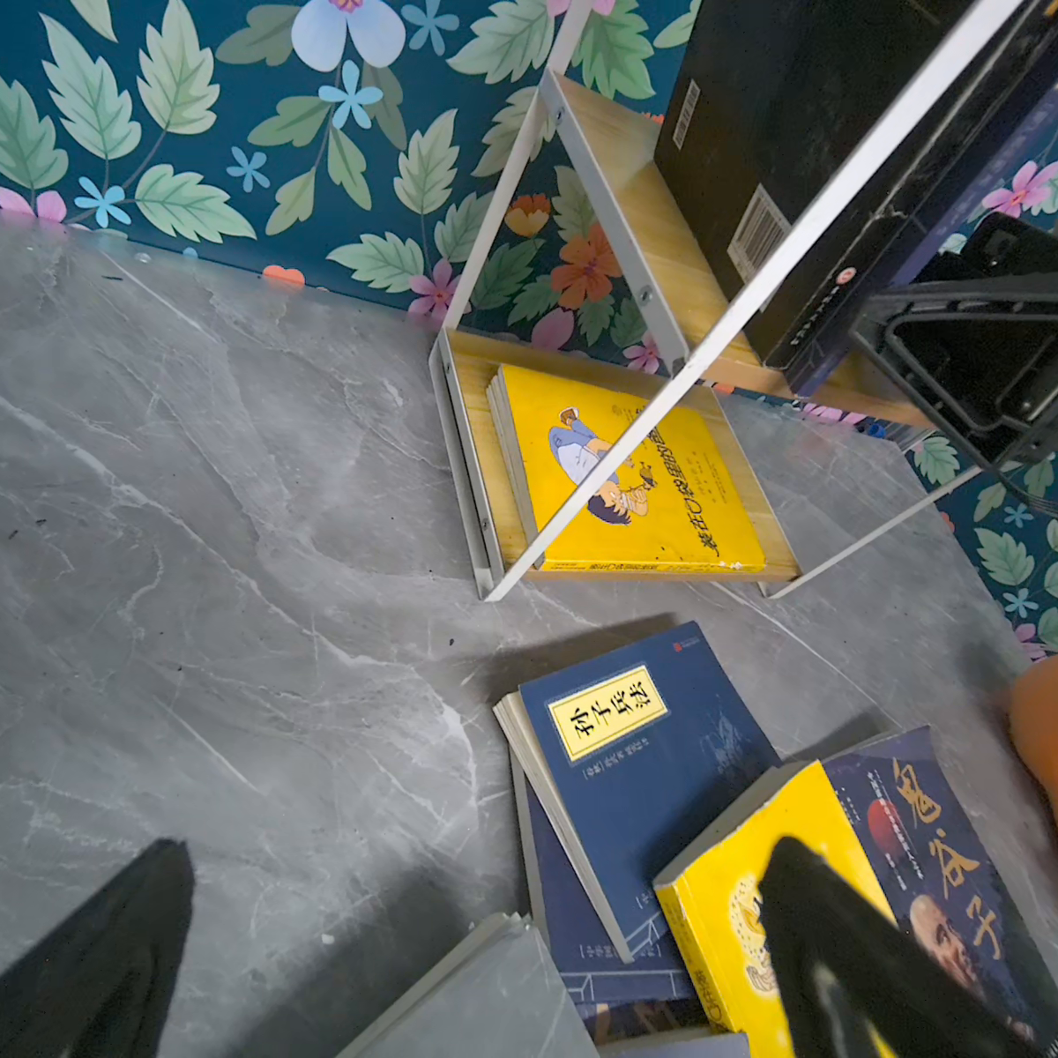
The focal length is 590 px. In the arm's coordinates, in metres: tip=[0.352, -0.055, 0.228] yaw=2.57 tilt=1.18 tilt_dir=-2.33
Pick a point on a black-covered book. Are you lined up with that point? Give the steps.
Black-covered book: pixel (768, 137)
Spot straight below the gripper: (267, 979)
Gap right in the image ≈ 0.101 m
Gap up in the image ≈ 0.244 m
Image right, in the arm's axes = (cos(yaw), sin(yaw)) = (cos(2.57), sin(2.57)) = (-0.841, 0.541)
Image up, in the arm's axes = (-sin(yaw), cos(yaw)) = (-0.541, -0.841)
Move = gap right · image right + gap up · image up = 0.101 · (-0.841, 0.541) + 0.244 · (-0.541, -0.841) = (-0.217, -0.151) m
New position = tip + move = (0.352, -0.055) + (-0.217, -0.151) = (0.135, -0.206) m
Distance to move = √((-0.217)² + (-0.151)²) = 0.264 m
Lined up (within 0.02 m)? 0.264 ≥ 0.02, so no
